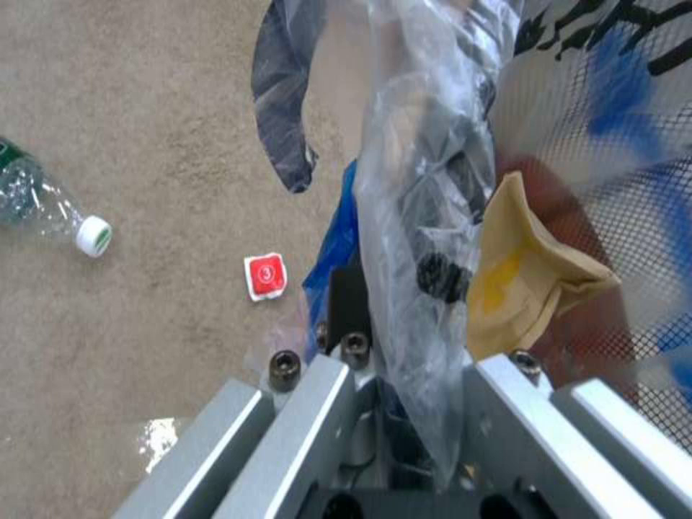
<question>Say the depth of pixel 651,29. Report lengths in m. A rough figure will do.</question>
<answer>0.14 metres</answer>
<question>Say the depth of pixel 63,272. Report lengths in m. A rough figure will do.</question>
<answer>0.39 metres</answer>
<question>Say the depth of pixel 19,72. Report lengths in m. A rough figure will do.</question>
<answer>0.45 metres</answer>
